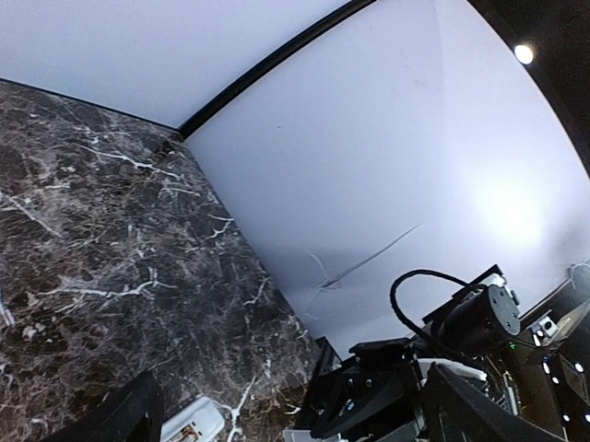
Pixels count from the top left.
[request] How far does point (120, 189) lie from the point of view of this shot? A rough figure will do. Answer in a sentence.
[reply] Point (120, 189) lies at roughly 0.46 m from the camera.
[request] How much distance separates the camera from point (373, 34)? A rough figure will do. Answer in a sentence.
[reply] The depth of point (373, 34) is 0.76 m.
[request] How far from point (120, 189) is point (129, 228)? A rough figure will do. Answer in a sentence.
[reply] The segment joining point (129, 228) and point (120, 189) has a length of 0.08 m.
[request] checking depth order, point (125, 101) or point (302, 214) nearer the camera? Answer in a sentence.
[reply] Of point (125, 101) and point (302, 214), the shallower in depth is point (125, 101).
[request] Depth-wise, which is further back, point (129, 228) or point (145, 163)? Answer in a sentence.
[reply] Of the two, point (129, 228) and point (145, 163), the farther is point (145, 163).
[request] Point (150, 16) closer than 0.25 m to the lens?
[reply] No
